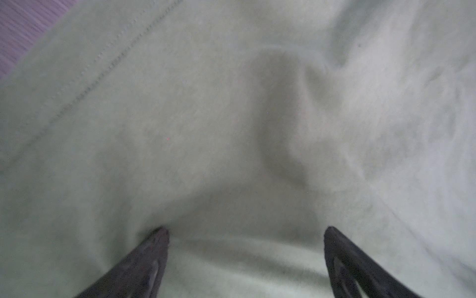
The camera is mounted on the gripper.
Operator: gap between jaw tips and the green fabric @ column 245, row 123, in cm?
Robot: 6.4 cm in a straight line.
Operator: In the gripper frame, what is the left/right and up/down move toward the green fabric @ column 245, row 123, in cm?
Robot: It's 0.3 cm to the right and 5.1 cm up.
